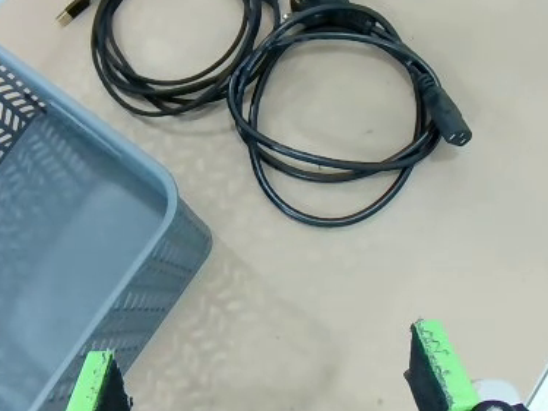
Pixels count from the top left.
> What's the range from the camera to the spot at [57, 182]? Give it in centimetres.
41.4 cm
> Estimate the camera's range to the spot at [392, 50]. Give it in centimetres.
37.9 cm
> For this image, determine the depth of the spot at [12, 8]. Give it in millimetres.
464 mm
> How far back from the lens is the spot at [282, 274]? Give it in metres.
0.380 m
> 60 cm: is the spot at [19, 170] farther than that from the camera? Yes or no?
no
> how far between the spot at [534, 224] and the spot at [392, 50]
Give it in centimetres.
16.9 cm
